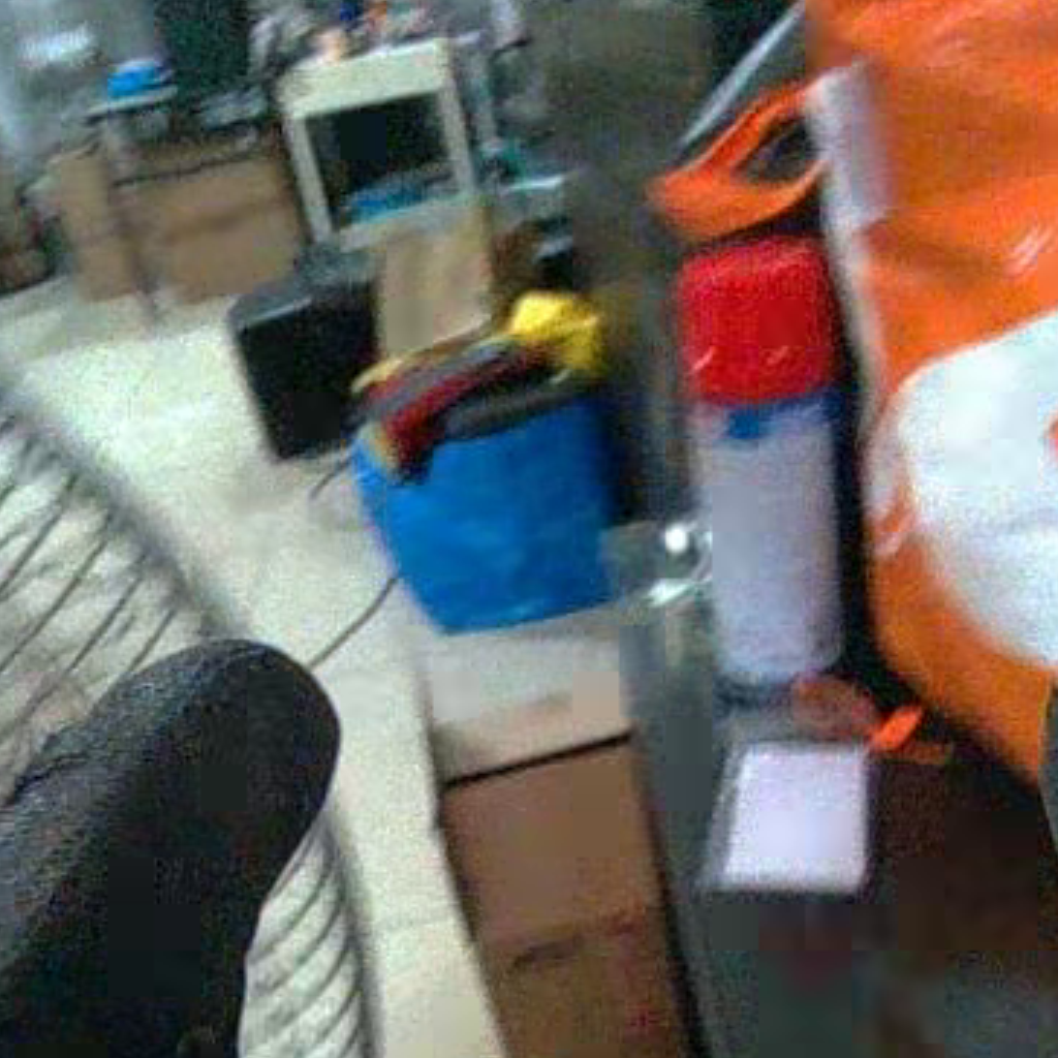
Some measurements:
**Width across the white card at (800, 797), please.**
53 millimetres

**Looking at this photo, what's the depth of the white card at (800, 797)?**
468 millimetres

